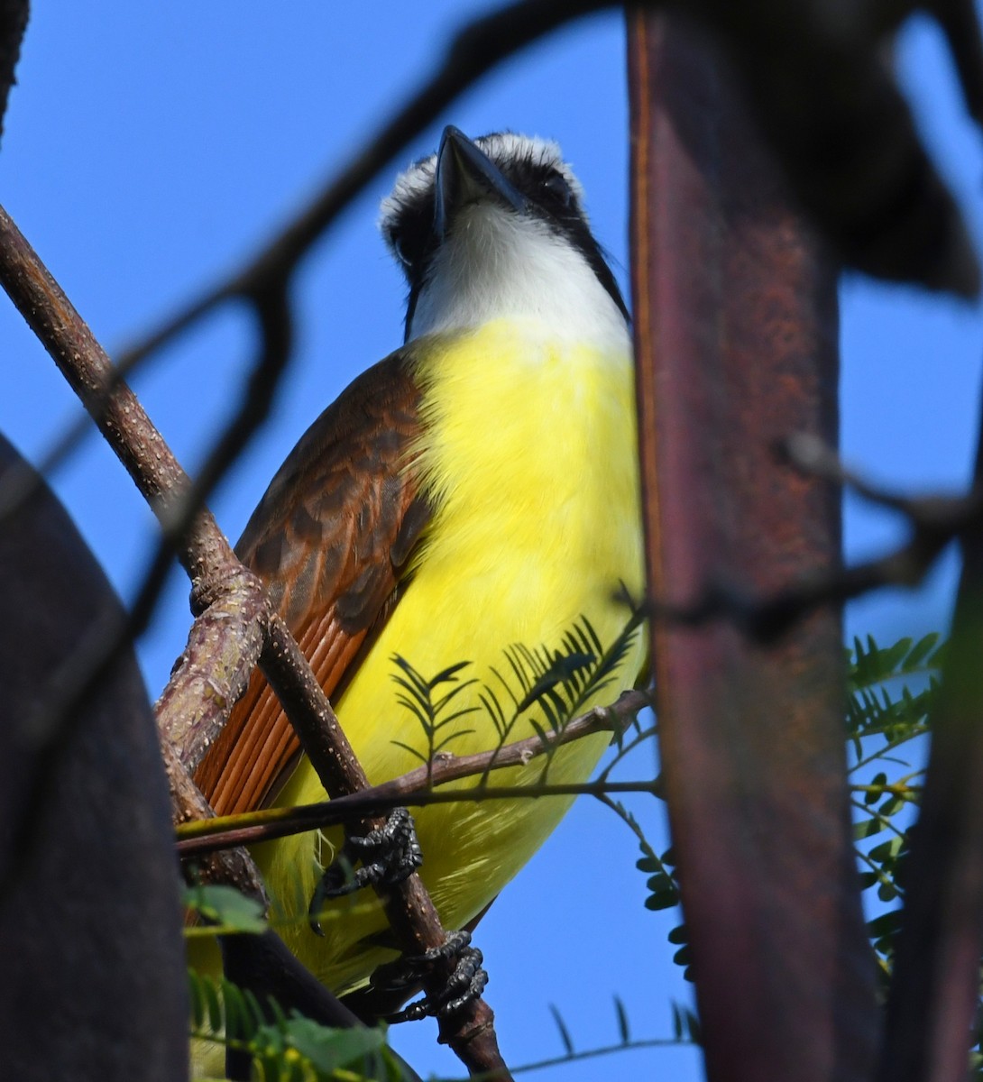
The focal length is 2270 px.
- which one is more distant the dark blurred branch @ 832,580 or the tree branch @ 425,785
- The tree branch.
